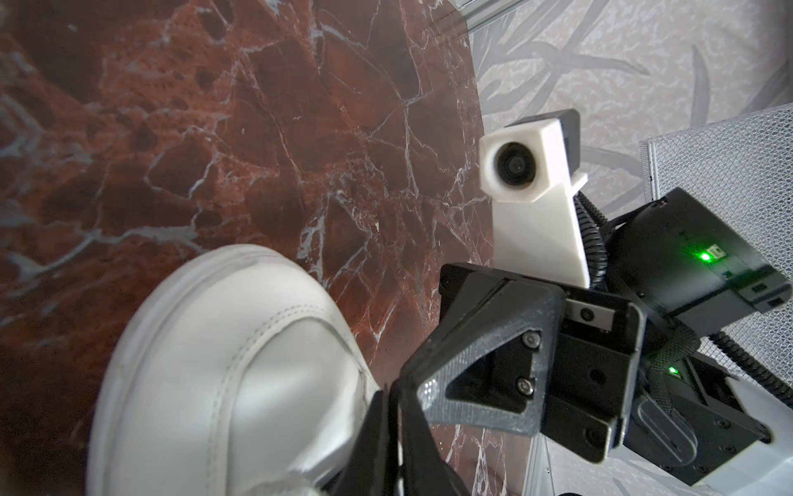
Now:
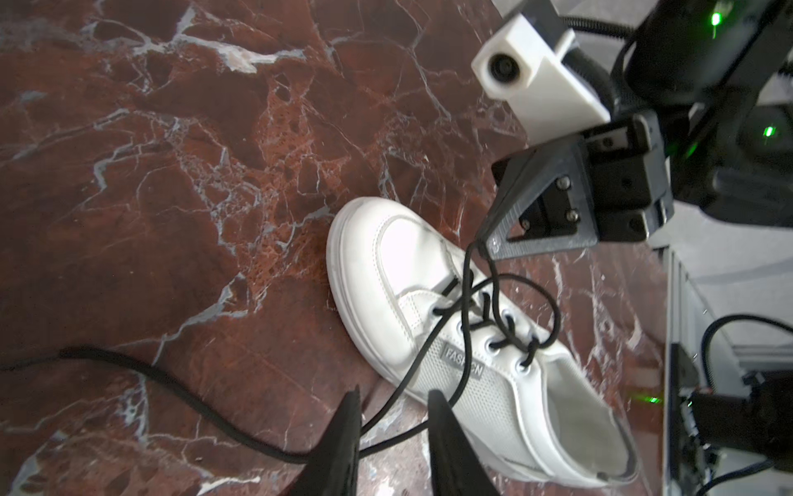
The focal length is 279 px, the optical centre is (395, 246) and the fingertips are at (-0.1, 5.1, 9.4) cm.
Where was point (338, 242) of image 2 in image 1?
[162, 322]
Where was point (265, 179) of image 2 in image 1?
[76, 121]
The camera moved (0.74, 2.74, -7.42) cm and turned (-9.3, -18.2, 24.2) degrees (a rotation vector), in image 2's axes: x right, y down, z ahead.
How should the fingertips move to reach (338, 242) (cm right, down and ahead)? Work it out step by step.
Same point in image 1: (162, 322)
Lens distortion: small
Without the rotation = (162, 322) rotated by (9.3, 18.2, -24.2) degrees = (319, 322)
Shift in y = 322 - 242 = 80 px
Pixels from centre = 322 - 246 = 76 px
Depth = (focal length * move down - pixels from centre * move ahead) / shift = (279 * 2.74 - 76 * (-7.42)) / 80 = (764.46 - (-563.92)) / 80 = 1328.38 / 80 = 16.6 cm
Right of the camera = (x - centre x) * depth / focal length = (338 - 395) * 16.6 / 279 = -3.4 cm
Down from the camera = (y - centre y) * depth / focal length = (242 - 246) * 16.6 / 279 = -0.2 cm
Offset = (right, down, depth) - fingertips = (-3.4, -0.2, 16.6) - (-0.1, 5.1, 9.4) = (-3.3, -5.3, 7.2) cm
Is that point where the fingertips would close? no
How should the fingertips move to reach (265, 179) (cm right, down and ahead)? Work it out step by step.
Same point in image 1: (76, 121)
Lens distortion: small
Without the rotation = (76, 121) rotated by (9.3, 18.2, -24.2) degrees = (197, 204)
Shift in x = 197 - 265 = -68 px
Pixels from centre = 197 - 395 = -198 px
Depth = (focal length * move right - pixels from centre * move ahead) / shift = (279 * 0.74 - (-198) * (-7.42)) / (-68) = (206.46 - 1469.16) / (-68) = -1262.7 / (-68) = 18.6 cm
Right of the camera: about -8.6 cm
Down from the camera: about -4.2 cm
Offset = (right, down, depth) - fingertips = (-8.6, -4.2, 18.6) - (-0.1, 5.1, 9.4) = (-8.5, -9.3, 9.2) cm
Is that point where the fingertips would close? no
